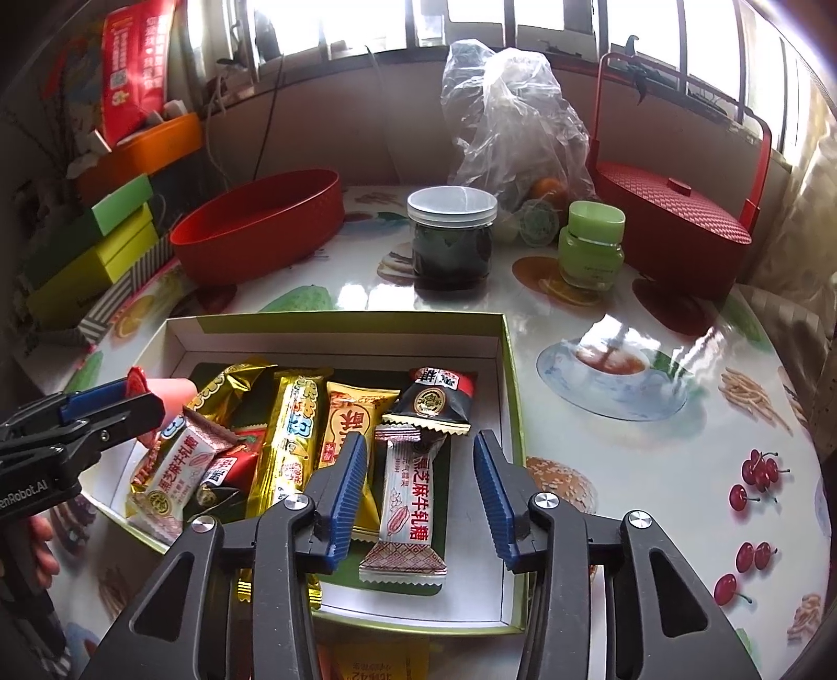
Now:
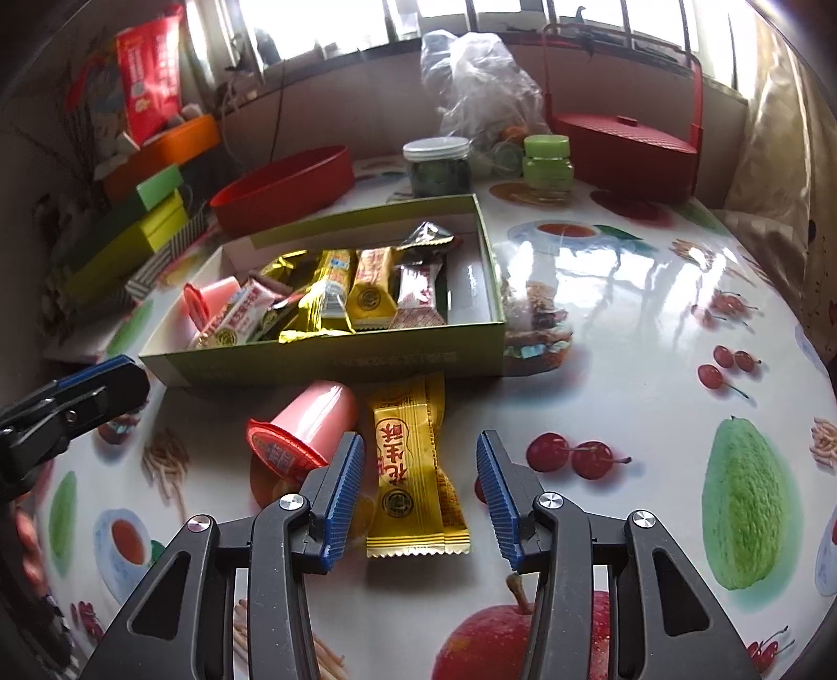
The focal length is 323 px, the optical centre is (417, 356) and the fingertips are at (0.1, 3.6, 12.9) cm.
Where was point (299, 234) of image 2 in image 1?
[259, 328]
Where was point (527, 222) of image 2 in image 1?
[561, 340]
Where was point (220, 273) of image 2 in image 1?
[163, 360]
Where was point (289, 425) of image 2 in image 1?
out of view
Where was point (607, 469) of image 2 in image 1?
out of view
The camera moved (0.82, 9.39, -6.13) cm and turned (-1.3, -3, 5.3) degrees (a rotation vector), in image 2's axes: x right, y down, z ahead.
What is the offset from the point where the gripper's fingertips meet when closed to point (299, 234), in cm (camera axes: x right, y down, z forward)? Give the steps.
Match in image 1: (259, 328)
Lens distortion: too large to triangulate
Depth ~ 25.6 cm
Right of the camera ~ -10.4 cm
Down from the camera ~ -10.7 cm
From the fingertips = (right, down, depth) - fingertips = (-10.4, -10.7, 25.6) - (0.1, 3.6, 12.9) = (-10.5, -14.3, 12.7) cm
Between the fingers? no
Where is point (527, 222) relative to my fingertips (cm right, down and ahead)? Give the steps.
Match in image 1: (561, 340)
Lens distortion: too large to triangulate
Depth ~ 25.7 cm
Right of the camera ~ 9.8 cm
Down from the camera ~ -11.9 cm
From the fingertips = (right, down, depth) - fingertips = (9.8, -11.9, 25.7) - (0.1, 3.6, 12.9) = (9.7, -15.5, 12.8) cm
Between the fingers? no
